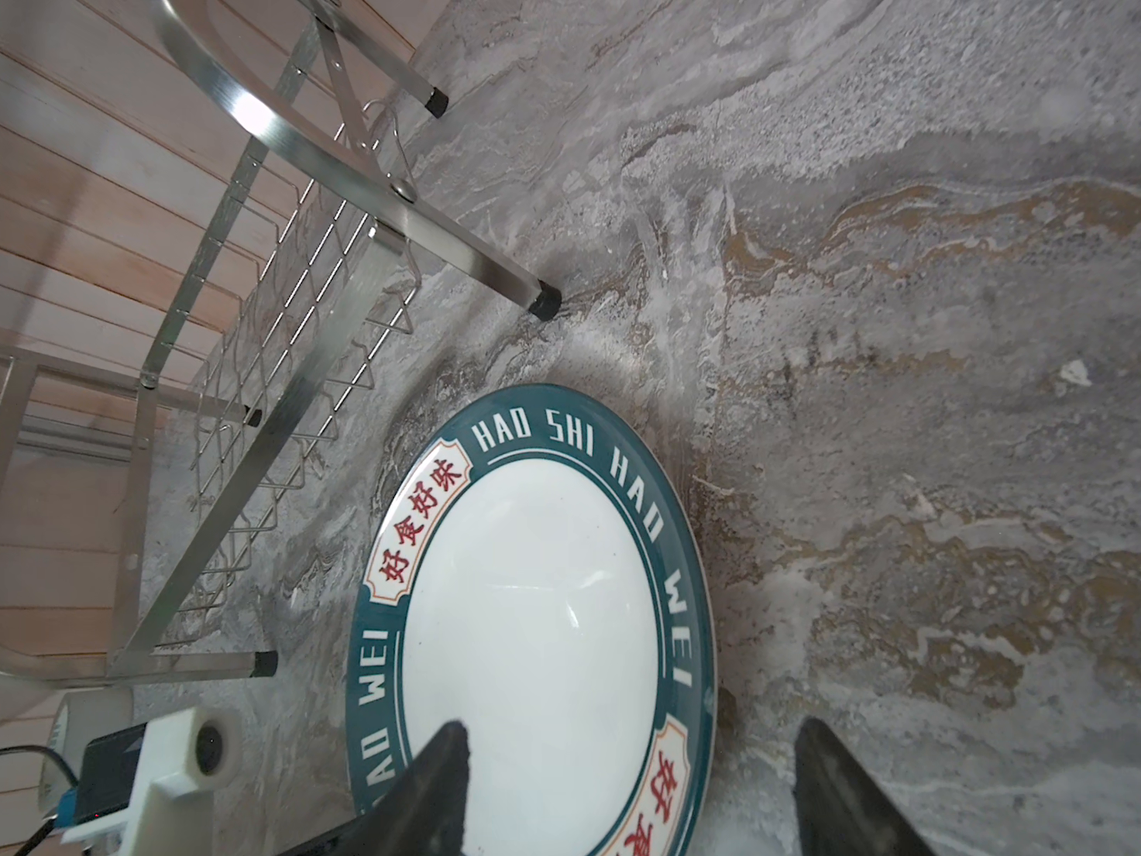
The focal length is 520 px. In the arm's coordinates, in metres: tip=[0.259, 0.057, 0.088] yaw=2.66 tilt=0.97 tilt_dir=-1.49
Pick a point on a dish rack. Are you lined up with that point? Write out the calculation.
Dish rack: at (363, 207)
Spot straight below the gripper: (785, 702)
Offset right in the image ≈ -0.104 m
Offset up in the image ≈ 0.156 m
Image right, in the arm's axes = (cos(yaw), sin(yaw)) = (cos(2.66), sin(2.66)) = (-0.886, 0.463)
Image up, in the arm's axes = (-sin(yaw), cos(yaw)) = (-0.463, -0.886)
Move = offset right × image right + offset up × image up = -0.104 × (-0.886, 0.463) + 0.156 × (-0.463, -0.886) = (0.020, -0.186) m
Target = tip + move = (0.259, 0.057) + (0.020, -0.186) = (0.279, -0.129) m
Length of the move = √(0.020² + (-0.186)²) = 0.187 m
Lined up (within 0.02 m)? 0.187 ≥ 0.02, so no
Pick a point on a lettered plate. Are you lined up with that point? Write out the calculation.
Lettered plate: at (534, 614)
Spot straight below the gripper: (785, 702)
Offset right in the image ≈ -0.100 m
Offset up in the image ≈ 0.025 m
Image right, in the arm's axes = (cos(yaw), sin(yaw)) = (cos(2.66), sin(2.66)) = (-0.886, 0.463)
Image up, in the arm's axes = (-sin(yaw), cos(yaw)) = (-0.463, -0.886)
Move = offset right × image right + offset up × image up = -0.100 × (-0.886, 0.463) + 0.025 × (-0.463, -0.886) = (0.077, -0.068) m
Target = tip + move = (0.259, 0.057) + (0.077, -0.068) = (0.336, -0.011) m
Length of the move = √(0.077² + (-0.068)²) = 0.103 m
Lined up (within 0.02 m)? 0.103 ≥ 0.02, so no
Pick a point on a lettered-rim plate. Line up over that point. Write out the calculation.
Lettered-rim plate: at (534, 421)
Spot straight below the gripper: (785, 702)
Offset right in the image ≈ -0.090 m
Offset up in the image ≈ 0.097 m
Image right, in the arm's axes = (cos(yaw), sin(yaw)) = (cos(2.66), sin(2.66)) = (-0.886, 0.463)
Image up, in the arm's axes = (-sin(yaw), cos(yaw)) = (-0.463, -0.886)
Move = offset right × image right + offset up × image up = -0.090 × (-0.886, 0.463) + 0.097 × (-0.463, -0.886) = (0.035, -0.128) m
Target = tip + move = (0.259, 0.057) + (0.035, -0.128) = (0.294, -0.071) m
Length of the move = √(0.035² + (-0.128)²) = 0.133 m
Lined up before moving (within 0.02 m)? 0.133 ≥ 0.02, so no
